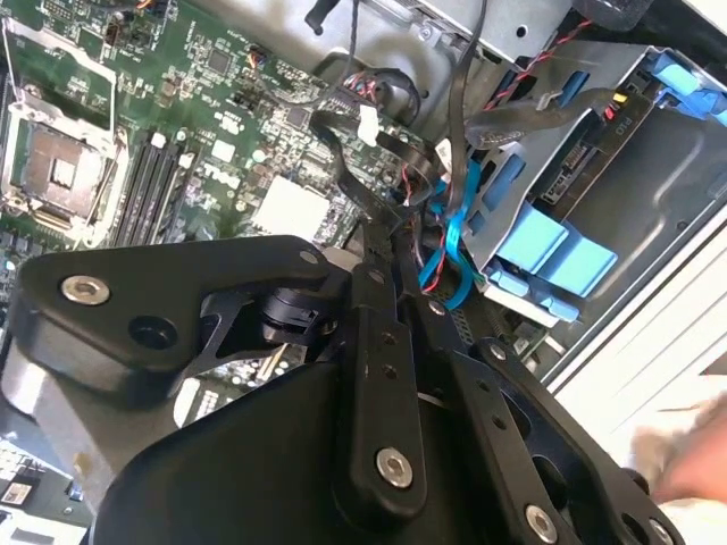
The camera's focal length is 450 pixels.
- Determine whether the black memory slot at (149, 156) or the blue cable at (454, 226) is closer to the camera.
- The blue cable.
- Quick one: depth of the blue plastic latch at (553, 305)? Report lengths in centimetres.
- 21.7 cm.
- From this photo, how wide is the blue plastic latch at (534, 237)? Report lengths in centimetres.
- 2.2 cm.
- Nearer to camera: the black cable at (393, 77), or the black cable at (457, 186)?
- The black cable at (457, 186).
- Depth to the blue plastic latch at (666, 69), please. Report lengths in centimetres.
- 16.5 cm.
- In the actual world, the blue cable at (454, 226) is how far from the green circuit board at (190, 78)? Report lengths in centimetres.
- 19.6 cm.
